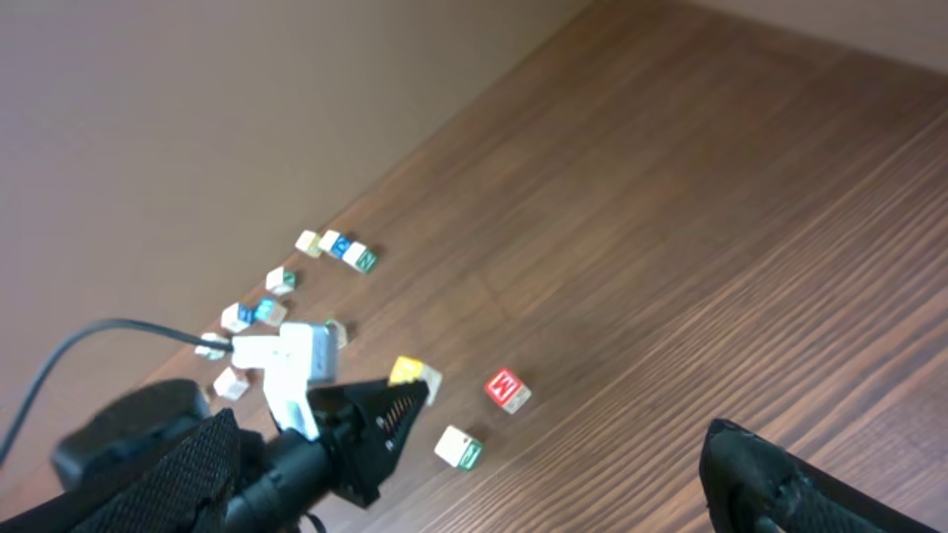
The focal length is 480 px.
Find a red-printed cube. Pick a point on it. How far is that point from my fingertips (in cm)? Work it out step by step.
Where the fingertips would meet: at (468, 442), depth ≈ 9.5 cm
Red-printed cube: at (505, 387), depth ≈ 48.1 cm
Ahead = object depth - fingertip depth = 48.1 - 9.5 = 38.6 cm
Right of the fingertips ≈ 3.7 cm
Down from the fingertips ≈ 8.7 cm
Distance = √(ahead² + right² + down²) = √(38.6² + 3.7² + 8.7²) = 39.7 cm
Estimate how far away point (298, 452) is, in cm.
32.1
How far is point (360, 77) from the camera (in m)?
0.696
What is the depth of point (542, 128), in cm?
69.9
